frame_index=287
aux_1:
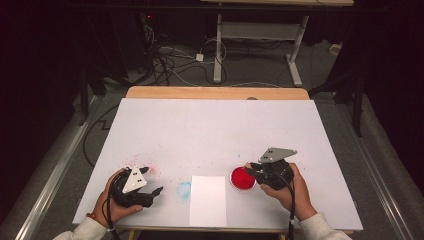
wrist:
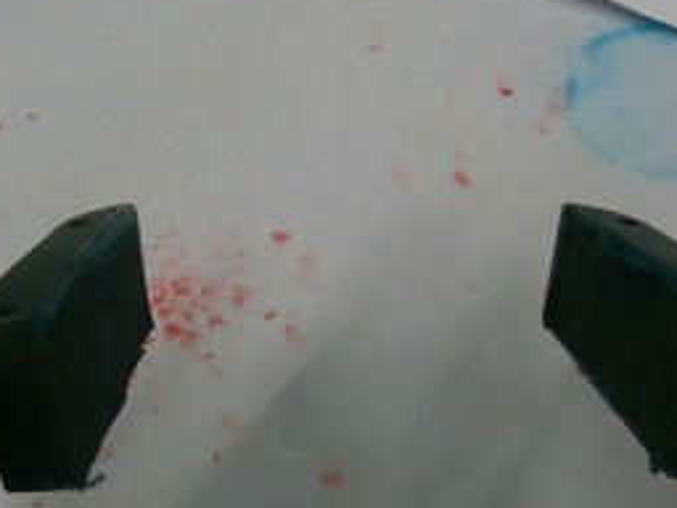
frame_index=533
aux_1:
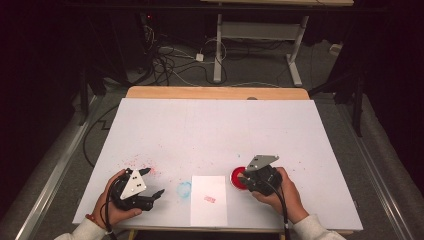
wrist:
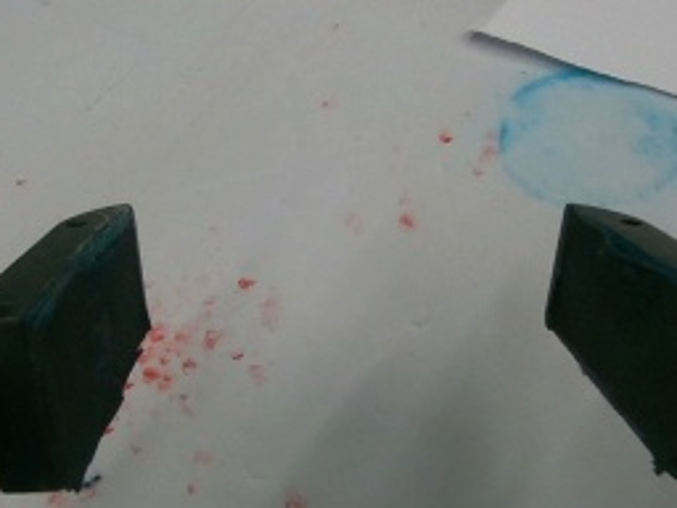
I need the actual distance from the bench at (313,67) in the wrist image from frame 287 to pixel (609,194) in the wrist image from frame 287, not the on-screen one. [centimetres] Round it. 9
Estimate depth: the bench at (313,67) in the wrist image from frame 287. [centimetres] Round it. 17
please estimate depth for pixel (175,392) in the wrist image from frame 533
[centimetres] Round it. 14
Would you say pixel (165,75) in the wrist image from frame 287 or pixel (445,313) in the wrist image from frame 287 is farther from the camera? pixel (165,75) in the wrist image from frame 287
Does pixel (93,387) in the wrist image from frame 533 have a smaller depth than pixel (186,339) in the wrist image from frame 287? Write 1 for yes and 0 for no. 1
